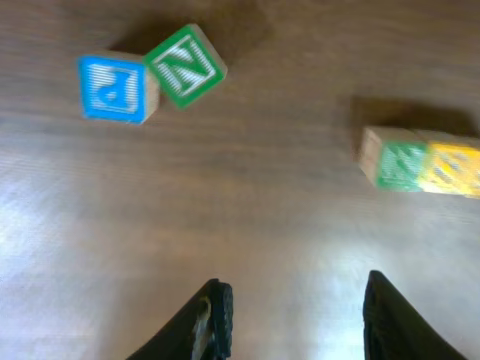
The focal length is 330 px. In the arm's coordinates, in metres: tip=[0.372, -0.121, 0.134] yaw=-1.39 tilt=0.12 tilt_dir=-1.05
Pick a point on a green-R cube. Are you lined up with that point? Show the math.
Green-R cube: at (184, 63)
Going straight down, the gripper lands at: (261, 147)
Offset right in the image ≈ -0.040 m
Offset up in the image ≈ 0.057 m
Image right, in the arm's axes = (cos(yaw), sin(yaw)) = (cos(-1.39), sin(-1.39)) = (0.180, -0.984)
Image up, in the arm's axes = (-sin(yaw), cos(yaw)) = (0.984, 0.180)
Move = offset right * image right + offset up * image up = -0.040 * (0.180, -0.984) + 0.057 * (0.984, 0.180) = (0.049, 0.050) m
Target = tip + move = (0.372, -0.121) + (0.049, 0.050) = (0.421, -0.071) m
Distance to move = sqrt(0.049^2 + 0.050^2) = 0.070 m
Lined up (within 0.02 m)? 0.070 >= 0.02, so no
